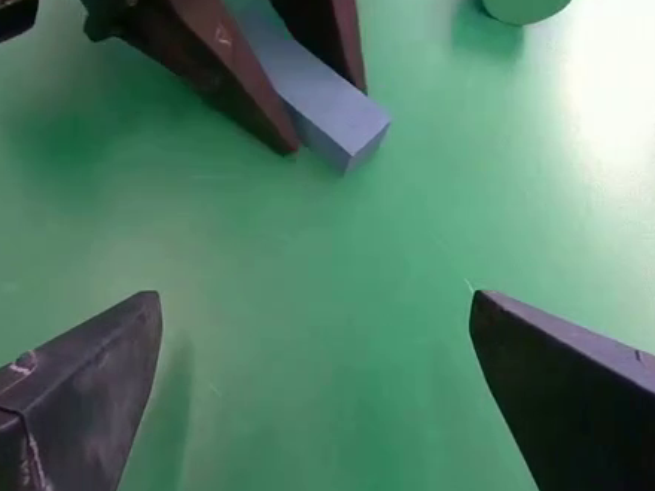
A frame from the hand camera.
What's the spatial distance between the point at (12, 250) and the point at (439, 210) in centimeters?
Roughly 14.5 cm in a straight line.
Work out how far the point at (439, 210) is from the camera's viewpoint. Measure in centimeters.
Somewhere near 18.1 cm.
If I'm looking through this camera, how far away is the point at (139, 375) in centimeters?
Roughly 8.9 cm.
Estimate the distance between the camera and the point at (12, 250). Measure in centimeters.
I'd estimate 14.3 cm.
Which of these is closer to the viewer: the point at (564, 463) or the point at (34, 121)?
The point at (564, 463), it seems.
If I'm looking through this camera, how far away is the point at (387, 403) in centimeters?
About 15.0 cm from the camera.
